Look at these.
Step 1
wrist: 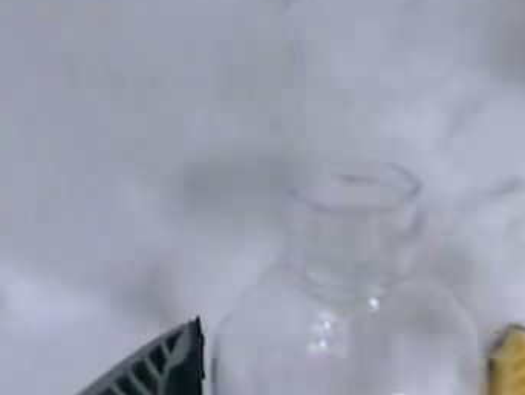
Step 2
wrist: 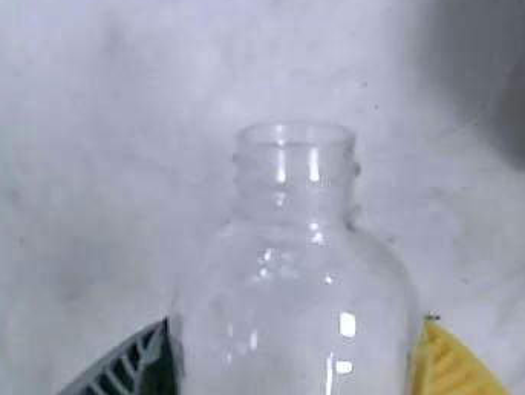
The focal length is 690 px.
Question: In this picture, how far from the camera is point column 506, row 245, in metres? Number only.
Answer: 0.159

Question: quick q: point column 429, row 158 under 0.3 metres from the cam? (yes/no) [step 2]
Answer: Yes

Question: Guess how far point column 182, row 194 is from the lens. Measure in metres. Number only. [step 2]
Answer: 0.156

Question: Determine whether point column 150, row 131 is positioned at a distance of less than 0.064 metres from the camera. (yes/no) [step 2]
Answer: No

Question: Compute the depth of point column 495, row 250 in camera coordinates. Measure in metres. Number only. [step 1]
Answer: 0.124

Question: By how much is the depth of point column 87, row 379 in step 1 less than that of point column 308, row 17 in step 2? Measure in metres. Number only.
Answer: 0.022

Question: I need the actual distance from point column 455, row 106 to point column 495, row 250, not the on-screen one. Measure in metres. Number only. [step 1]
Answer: 0.028

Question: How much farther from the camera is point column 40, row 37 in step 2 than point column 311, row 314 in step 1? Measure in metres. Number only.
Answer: 0.033

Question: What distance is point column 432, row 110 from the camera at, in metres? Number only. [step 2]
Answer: 0.160

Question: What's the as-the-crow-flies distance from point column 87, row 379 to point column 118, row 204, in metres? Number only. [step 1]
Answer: 0.040

